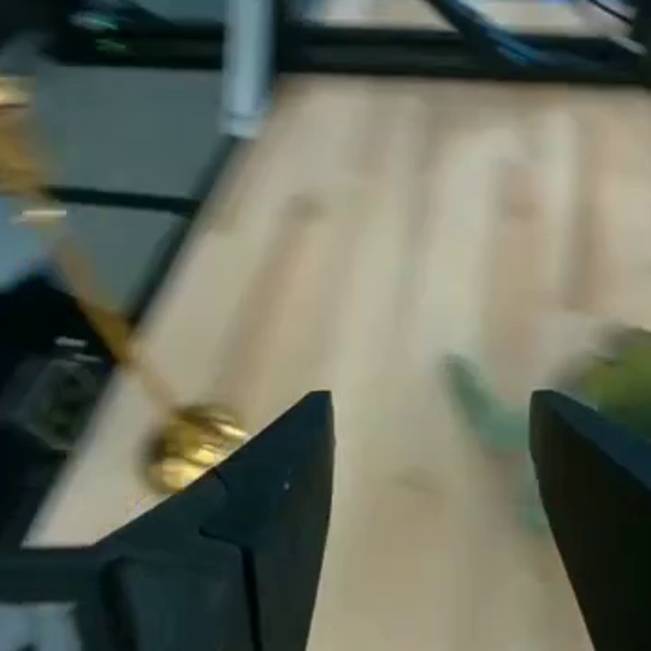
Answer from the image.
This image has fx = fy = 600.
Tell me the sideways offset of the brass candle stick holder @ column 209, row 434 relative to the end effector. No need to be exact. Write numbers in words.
Twelve centimetres to the left.

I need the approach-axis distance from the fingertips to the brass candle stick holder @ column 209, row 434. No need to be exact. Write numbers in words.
Twenty-two centimetres.

